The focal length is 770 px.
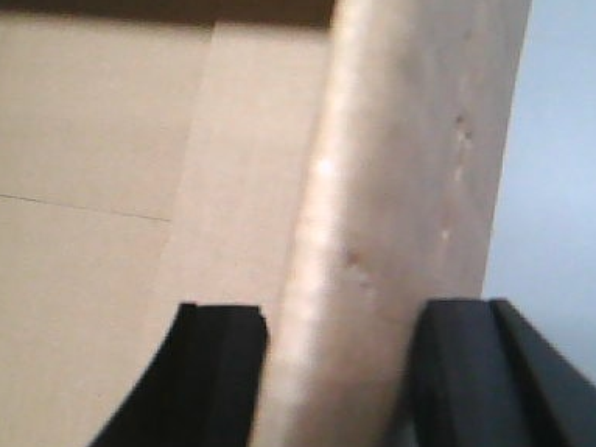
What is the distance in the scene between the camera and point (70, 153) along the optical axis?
0.375 metres

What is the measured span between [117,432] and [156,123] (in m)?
0.286

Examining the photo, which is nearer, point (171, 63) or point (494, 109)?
point (494, 109)

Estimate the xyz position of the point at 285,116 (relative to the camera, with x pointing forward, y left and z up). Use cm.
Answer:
(33.9, 0.6, 4.8)

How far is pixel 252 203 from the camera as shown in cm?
33.9

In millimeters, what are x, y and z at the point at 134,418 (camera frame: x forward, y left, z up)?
(92, 19, -22)

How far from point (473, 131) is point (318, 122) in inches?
2.58

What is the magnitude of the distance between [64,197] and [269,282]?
11.5 centimetres

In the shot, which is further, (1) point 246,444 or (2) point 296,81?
(2) point 296,81

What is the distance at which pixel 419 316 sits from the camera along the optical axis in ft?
0.373

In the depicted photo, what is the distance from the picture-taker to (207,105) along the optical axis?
356 millimetres

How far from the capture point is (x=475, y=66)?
143mm

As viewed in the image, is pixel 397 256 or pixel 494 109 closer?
pixel 397 256

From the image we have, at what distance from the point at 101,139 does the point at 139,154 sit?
2.2cm

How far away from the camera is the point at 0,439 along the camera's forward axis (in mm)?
366

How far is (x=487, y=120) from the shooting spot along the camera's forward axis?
0.168m

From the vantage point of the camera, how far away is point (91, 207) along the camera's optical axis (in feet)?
1.205

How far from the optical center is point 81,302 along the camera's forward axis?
0.360 meters

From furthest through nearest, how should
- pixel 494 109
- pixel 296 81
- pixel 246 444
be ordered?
pixel 296 81
pixel 494 109
pixel 246 444

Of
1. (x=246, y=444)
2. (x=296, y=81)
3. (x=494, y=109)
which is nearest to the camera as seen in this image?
(x=246, y=444)

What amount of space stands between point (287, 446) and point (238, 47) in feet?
0.943

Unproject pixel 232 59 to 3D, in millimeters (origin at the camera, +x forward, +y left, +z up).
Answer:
(354, 31, 77)

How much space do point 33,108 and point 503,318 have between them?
0.331m
